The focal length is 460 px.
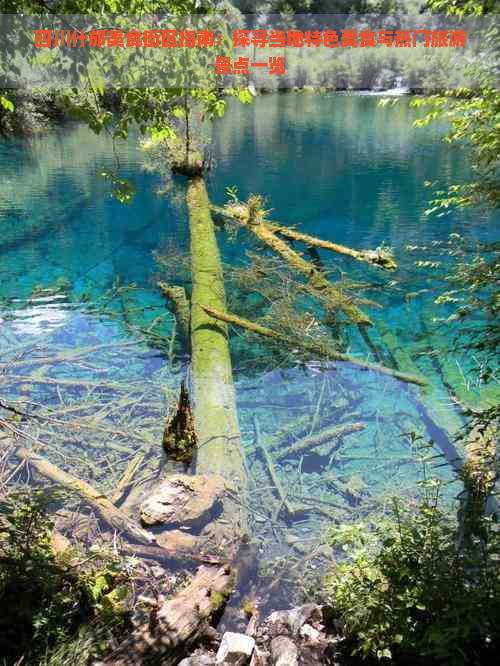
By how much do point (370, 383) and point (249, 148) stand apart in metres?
20.7

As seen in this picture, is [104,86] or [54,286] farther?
[54,286]

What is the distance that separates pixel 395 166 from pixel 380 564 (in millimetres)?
20672

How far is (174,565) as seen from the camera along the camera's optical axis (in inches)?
165

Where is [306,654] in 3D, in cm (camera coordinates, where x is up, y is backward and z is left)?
(-230, -329, -40)

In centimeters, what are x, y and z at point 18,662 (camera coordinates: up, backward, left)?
(-178, -248, 125)

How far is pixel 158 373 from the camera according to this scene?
7.03 metres

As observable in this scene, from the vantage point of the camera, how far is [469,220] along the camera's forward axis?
13.7 m

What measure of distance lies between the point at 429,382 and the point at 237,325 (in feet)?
10.5

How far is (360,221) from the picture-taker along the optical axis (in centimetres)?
1435

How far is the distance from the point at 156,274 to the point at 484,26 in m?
8.19

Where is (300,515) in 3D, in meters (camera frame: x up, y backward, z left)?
(-1.94, -4.89, -0.54)

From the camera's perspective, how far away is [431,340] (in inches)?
327

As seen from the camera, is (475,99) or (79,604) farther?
(475,99)

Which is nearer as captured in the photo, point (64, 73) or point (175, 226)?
point (64, 73)

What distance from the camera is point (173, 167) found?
55.0 feet

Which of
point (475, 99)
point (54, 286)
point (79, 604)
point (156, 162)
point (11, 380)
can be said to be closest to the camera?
point (79, 604)

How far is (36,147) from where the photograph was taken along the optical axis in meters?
23.1

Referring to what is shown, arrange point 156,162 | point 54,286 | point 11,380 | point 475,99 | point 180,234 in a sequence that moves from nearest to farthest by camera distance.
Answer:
1. point 475,99
2. point 11,380
3. point 54,286
4. point 180,234
5. point 156,162

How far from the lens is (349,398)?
670cm

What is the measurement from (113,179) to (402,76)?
64.2 m

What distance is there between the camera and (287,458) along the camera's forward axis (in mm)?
5676

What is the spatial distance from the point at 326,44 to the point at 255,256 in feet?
232
